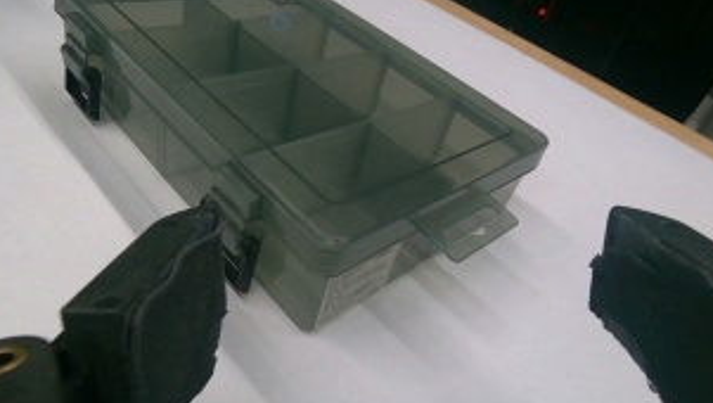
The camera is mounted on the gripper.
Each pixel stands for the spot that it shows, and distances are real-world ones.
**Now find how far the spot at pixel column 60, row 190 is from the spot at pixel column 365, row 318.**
About 12.7 centimeters.

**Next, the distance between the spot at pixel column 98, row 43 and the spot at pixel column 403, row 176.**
About 14.2 centimeters.

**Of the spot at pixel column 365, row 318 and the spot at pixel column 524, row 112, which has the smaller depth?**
The spot at pixel column 365, row 318.

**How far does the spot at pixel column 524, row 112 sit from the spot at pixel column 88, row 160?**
About 27.1 centimeters.

